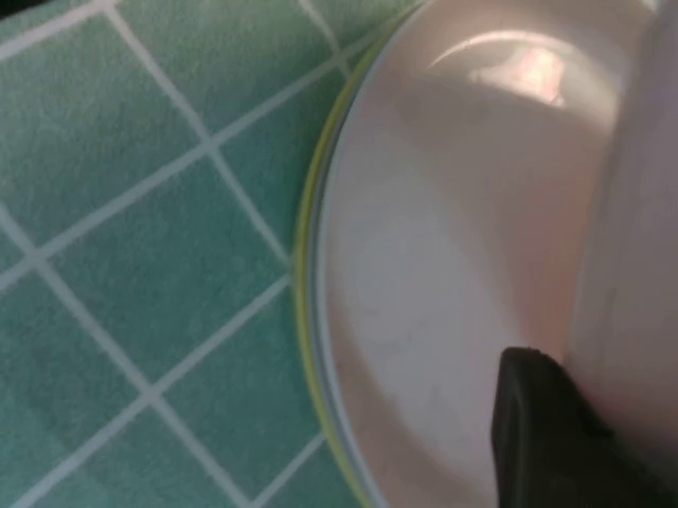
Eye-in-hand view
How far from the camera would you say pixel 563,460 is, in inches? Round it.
3 in

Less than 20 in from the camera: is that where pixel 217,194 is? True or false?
True

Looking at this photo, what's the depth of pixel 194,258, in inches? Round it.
8 in

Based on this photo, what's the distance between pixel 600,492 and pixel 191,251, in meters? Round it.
0.15 m

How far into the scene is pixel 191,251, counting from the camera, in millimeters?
203 mm

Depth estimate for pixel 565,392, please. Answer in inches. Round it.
4 in

